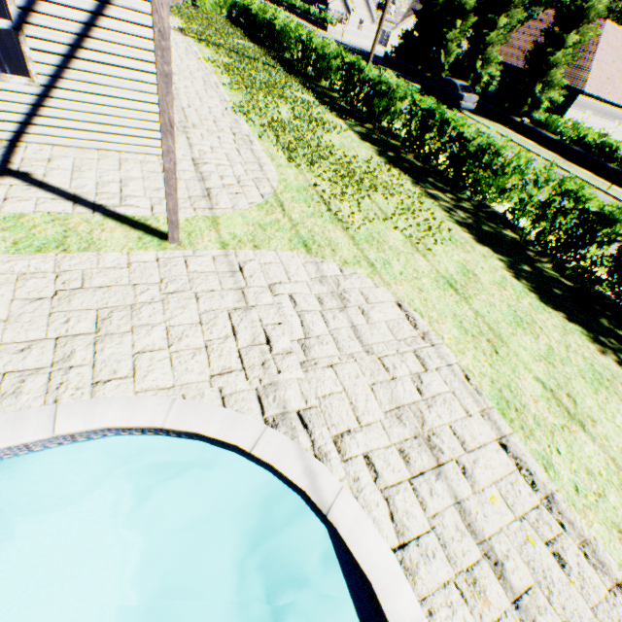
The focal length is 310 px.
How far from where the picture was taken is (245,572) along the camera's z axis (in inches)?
188

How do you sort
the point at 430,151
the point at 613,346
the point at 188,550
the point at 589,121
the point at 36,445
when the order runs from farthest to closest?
the point at 589,121, the point at 430,151, the point at 613,346, the point at 188,550, the point at 36,445

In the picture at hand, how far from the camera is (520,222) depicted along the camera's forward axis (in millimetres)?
9750

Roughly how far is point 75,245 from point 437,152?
1061cm

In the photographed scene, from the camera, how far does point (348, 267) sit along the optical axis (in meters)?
5.80

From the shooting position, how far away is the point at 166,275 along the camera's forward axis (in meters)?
4.49

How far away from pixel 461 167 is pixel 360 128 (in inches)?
202

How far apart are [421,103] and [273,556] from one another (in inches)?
531

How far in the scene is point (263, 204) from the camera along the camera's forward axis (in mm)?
6613

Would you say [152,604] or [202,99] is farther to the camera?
[202,99]

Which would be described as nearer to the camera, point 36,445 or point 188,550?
point 36,445

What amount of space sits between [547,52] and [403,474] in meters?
30.7

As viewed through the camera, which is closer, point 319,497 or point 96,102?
point 319,497

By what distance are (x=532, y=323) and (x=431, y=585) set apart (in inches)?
204

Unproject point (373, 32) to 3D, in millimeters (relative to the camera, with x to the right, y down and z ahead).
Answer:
(11105, -49326, 55094)

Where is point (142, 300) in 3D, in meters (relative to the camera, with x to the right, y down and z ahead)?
(-2.21, -0.13, 4.07)

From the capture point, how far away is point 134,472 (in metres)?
4.09

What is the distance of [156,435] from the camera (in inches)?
132

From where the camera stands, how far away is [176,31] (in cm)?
1720

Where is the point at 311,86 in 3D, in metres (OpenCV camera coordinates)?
(0.03, -11.73, 16.22)

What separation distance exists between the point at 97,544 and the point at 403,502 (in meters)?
4.47

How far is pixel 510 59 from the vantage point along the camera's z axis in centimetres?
2706

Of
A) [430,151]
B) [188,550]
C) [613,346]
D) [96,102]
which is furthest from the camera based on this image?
[430,151]
